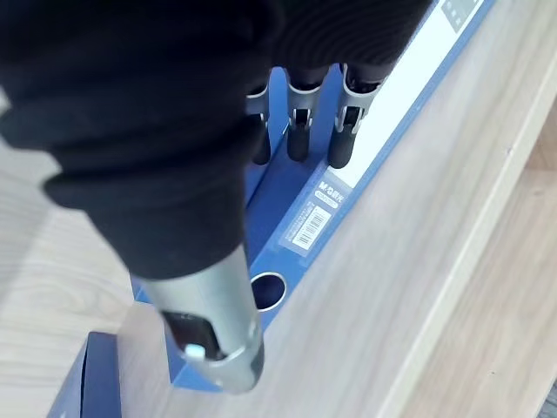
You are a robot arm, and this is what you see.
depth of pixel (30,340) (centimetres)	33.5
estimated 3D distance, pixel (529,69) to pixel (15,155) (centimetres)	42.9
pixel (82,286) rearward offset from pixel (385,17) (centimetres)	29.3
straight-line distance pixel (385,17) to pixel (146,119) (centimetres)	5.7
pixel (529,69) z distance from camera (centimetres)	12.1
